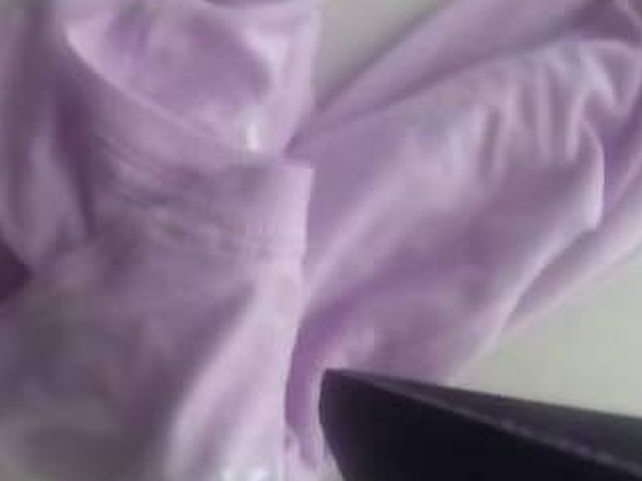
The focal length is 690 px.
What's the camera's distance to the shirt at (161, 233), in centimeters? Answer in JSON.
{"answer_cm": 16.7}
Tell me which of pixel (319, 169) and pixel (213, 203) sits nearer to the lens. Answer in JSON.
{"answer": "pixel (213, 203)"}
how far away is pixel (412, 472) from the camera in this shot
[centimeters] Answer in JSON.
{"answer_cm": 8.8}
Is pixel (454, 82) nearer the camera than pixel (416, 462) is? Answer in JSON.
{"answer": false}
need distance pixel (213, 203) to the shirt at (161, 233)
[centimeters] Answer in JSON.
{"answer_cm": 1.5}
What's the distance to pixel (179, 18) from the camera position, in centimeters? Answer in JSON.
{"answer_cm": 18.0}
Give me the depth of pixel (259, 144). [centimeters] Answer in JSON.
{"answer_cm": 19.6}
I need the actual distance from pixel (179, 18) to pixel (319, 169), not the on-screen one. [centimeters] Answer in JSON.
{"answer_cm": 5.9}
